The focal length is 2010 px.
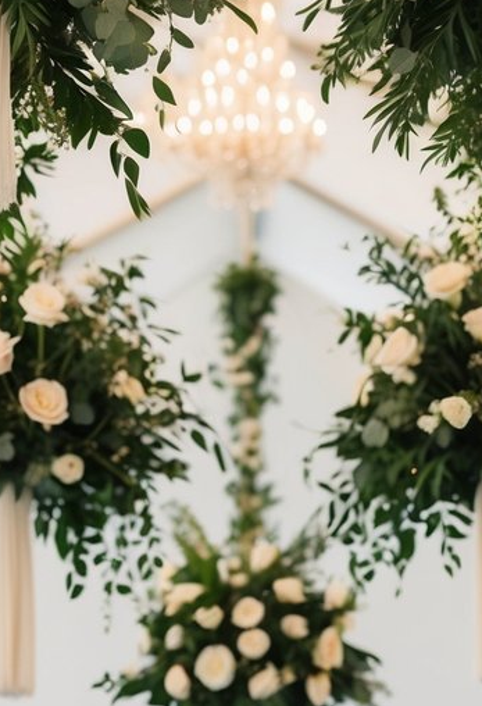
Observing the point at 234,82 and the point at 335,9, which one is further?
the point at 234,82

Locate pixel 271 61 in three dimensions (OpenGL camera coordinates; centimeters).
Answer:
(13, 119, -820)

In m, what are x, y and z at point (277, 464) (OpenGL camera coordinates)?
(0.20, -0.62, -11.32)

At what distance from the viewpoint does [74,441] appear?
16.9 feet

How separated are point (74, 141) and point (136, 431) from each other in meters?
2.07

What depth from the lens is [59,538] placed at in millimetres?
5164

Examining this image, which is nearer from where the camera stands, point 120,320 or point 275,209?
point 120,320

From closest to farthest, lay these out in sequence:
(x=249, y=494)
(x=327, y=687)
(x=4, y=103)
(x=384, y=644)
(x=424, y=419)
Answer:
(x=4, y=103)
(x=424, y=419)
(x=327, y=687)
(x=249, y=494)
(x=384, y=644)

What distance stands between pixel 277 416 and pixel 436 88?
795cm

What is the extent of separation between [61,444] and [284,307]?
642 centimetres

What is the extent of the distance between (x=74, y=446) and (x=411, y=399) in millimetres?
869

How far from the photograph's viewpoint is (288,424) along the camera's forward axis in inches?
445

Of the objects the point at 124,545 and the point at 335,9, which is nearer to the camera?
the point at 335,9

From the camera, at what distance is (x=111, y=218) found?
10.4 m

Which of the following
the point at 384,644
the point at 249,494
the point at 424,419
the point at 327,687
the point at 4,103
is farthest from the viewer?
the point at 384,644

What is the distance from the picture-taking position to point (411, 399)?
5176 mm

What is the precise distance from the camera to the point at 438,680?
11.1 meters

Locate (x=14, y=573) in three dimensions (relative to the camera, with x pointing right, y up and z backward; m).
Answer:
(-0.54, -0.52, -4.88)

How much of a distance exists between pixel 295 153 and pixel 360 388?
2953 mm

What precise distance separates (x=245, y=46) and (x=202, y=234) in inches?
122

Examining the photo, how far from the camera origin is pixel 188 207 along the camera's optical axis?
11001mm

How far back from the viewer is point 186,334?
1147 centimetres

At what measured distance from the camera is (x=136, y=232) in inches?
431
